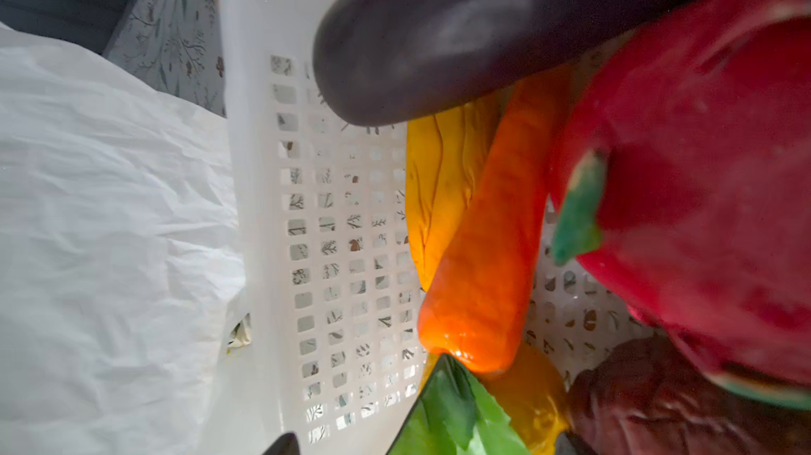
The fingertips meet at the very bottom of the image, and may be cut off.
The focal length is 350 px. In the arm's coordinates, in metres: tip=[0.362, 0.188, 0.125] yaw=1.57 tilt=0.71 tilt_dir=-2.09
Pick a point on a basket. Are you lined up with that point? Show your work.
Basket: pixel (273, 228)
Going straight down, the gripper lands at: (487, 396)
Error right in the picture ≈ -0.090 m
Error up in the picture ≈ 0.052 m
Picture right, in the arm's axes = (cos(yaw), sin(yaw)) = (cos(1.57), sin(1.57)) = (0.001, 1.000)
Picture up, in the arm's axes = (-sin(yaw), cos(yaw)) = (-1.000, 0.001)
Move = error right × picture right + error up × picture up = -0.090 × (0.001, 1.000) + 0.052 × (-1.000, 0.001) = (-0.052, -0.090) m
Goal = tip + move = (0.362, 0.188) + (-0.052, -0.090) = (0.310, 0.098) m
Distance to move = √((-0.052)² + (-0.090)²) = 0.104 m
Lined up (within 0.02 m)? 0.104 ≥ 0.02, so no
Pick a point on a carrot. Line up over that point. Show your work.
Carrot: pixel (483, 251)
Going straight down, the gripper lands at: (487, 396)
Error right in the picture ≈ -0.007 m
Error up in the picture ≈ 0.046 m
Picture right, in the arm's axes = (cos(yaw), sin(yaw)) = (cos(1.57), sin(1.57)) = (0.001, 1.000)
Picture up, in the arm's axes = (-sin(yaw), cos(yaw)) = (-1.000, 0.001)
Move = error right × picture right + error up × picture up = -0.007 × (0.001, 1.000) + 0.046 × (-1.000, 0.001) = (-0.046, -0.007) m
Goal = tip + move = (0.362, 0.188) + (-0.046, -0.007) = (0.316, 0.181) m
Distance to move = √((-0.046)² + (-0.007)²) = 0.047 m
Lined up before the move (within 0.02 m)? 0.047 ≥ 0.02, so no
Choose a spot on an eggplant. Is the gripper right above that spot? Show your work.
Eggplant: pixel (462, 28)
Going straight down, the gripper lands at: (487, 396)
Error right in the picture ≈ -0.005 m
Error up in the picture ≈ 0.110 m
Picture right, in the arm's axes = (cos(yaw), sin(yaw)) = (cos(1.57), sin(1.57)) = (0.001, 1.000)
Picture up, in the arm's axes = (-sin(yaw), cos(yaw)) = (-1.000, 0.001)
Move = error right × picture right + error up × picture up = -0.005 × (0.001, 1.000) + 0.110 × (-1.000, 0.001) = (-0.110, -0.005) m
Goal = tip + move = (0.362, 0.188) + (-0.110, -0.005) = (0.252, 0.183) m
Distance to move = √((-0.110)² + (-0.005)²) = 0.110 m
Lined up (within 0.02 m)? 0.110 ≥ 0.02, so no
